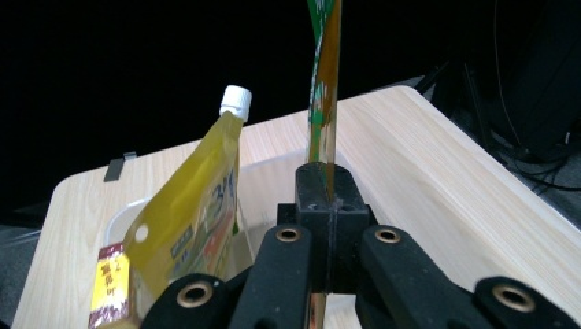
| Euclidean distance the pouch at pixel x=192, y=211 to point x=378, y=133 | 14.2 in |
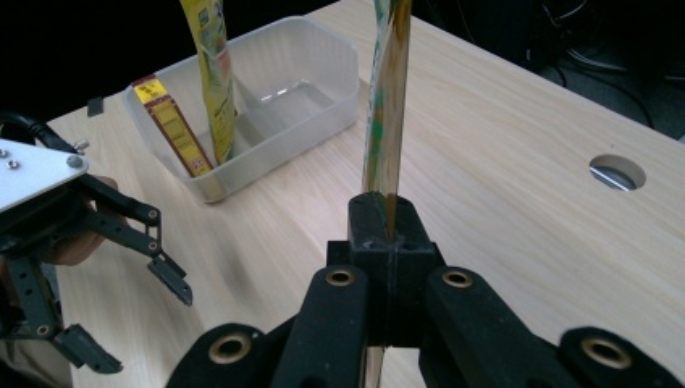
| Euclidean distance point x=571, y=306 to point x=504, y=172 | 5.7 in |
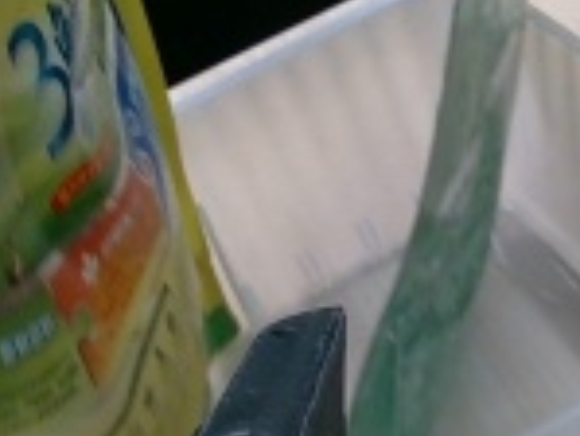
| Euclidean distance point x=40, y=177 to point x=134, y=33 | 3.1 in |
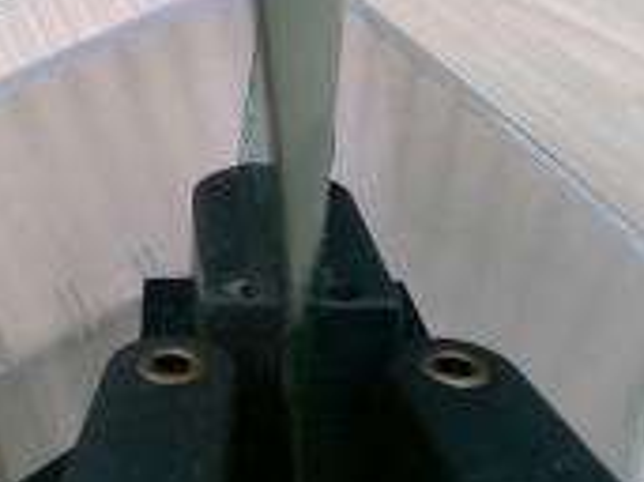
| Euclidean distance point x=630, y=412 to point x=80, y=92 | 5.4 in |
